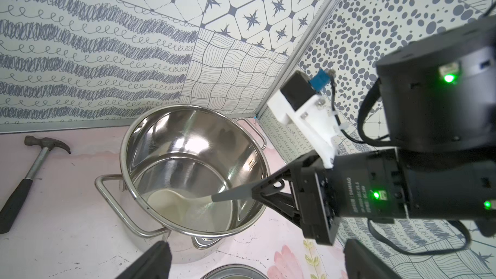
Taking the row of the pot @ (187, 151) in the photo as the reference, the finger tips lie below it.
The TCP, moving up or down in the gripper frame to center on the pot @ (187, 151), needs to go 0.143 m down.
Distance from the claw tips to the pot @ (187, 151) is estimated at 0.436 m.
